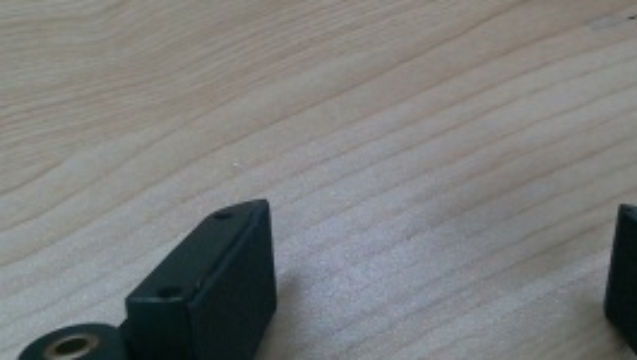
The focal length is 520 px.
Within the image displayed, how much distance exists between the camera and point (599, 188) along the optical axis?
0.367ft

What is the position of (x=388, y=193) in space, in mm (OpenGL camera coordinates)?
(16, -3, -118)

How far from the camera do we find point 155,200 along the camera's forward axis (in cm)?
12.3

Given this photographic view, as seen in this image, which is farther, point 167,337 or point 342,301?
point 342,301

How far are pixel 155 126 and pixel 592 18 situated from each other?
4.78 inches

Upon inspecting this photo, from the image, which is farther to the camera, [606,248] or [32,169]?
[32,169]

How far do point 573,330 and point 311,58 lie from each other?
3.65 inches

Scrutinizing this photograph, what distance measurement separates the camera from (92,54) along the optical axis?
0.150 meters

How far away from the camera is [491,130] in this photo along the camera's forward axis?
0.124m

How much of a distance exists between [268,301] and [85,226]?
0.161ft

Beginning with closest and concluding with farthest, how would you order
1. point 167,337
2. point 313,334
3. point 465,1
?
point 167,337
point 313,334
point 465,1

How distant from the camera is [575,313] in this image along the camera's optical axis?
9.8 cm

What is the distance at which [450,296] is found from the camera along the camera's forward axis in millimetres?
103

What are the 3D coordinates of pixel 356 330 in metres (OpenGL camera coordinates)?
(0.008, -0.030, -0.102)

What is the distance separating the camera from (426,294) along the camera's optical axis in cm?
10.4

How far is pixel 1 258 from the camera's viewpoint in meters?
0.120

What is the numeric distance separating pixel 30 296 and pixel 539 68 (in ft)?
0.426

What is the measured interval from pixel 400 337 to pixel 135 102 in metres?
0.089

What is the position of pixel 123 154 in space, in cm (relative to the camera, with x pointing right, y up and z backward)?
(-4.5, 0.6, -13.1)

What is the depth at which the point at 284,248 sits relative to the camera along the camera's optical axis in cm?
11.4

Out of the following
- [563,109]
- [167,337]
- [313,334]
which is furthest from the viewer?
[563,109]

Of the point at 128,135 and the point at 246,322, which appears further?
the point at 128,135

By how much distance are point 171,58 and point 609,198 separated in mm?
116
